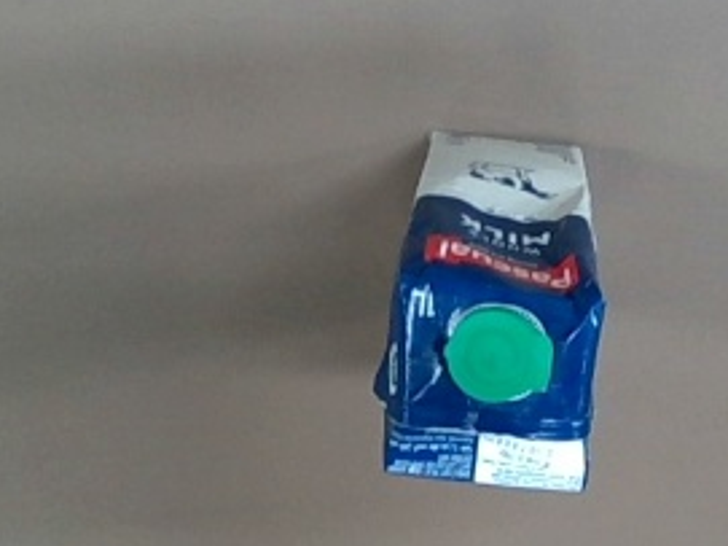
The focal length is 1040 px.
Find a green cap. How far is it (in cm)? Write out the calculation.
Pixel: (498, 345)
Opposite edges: (444, 353), (552, 353)
Size in pixels = 552 - 444 = 108 px
Real size ≈ 3.5 cm
Distance from the camera = focal length * real size / size in pixels = 1040 * 3.5 / 108 = 33.7 cm
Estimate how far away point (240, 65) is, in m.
0.501
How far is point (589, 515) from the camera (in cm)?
59.9
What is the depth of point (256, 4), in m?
0.490
